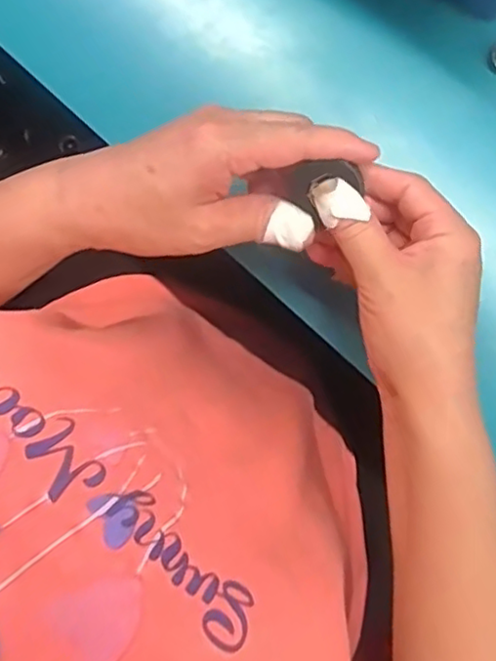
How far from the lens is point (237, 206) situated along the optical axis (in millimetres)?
312

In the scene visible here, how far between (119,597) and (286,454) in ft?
0.537

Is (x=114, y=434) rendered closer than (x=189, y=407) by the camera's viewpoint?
Yes

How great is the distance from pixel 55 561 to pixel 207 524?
70 mm

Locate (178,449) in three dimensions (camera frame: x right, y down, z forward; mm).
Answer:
(-30, 52, 325)

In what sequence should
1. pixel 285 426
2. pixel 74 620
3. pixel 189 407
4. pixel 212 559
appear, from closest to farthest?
pixel 74 620 < pixel 212 559 < pixel 189 407 < pixel 285 426

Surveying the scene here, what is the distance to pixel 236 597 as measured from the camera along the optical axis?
275 millimetres

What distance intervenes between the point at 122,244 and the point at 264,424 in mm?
148

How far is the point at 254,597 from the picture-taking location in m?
0.281

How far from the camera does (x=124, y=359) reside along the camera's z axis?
1.133ft

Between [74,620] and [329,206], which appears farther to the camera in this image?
[329,206]

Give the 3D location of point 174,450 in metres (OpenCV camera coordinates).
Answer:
(-0.031, 0.052, 0.324)

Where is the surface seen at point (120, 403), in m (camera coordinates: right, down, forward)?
(-0.055, 0.029, 0.316)

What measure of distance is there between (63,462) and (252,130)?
0.155 m

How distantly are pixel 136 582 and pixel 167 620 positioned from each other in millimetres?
17

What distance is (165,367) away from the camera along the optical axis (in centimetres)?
37.3

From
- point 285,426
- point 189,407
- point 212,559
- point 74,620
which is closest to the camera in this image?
point 74,620

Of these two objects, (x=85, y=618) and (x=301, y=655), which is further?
(x=301, y=655)

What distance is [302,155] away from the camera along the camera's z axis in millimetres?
298

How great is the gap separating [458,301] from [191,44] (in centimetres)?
24.8

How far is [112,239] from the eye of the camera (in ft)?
1.045

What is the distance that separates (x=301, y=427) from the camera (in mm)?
445

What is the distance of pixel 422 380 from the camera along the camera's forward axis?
0.292 m
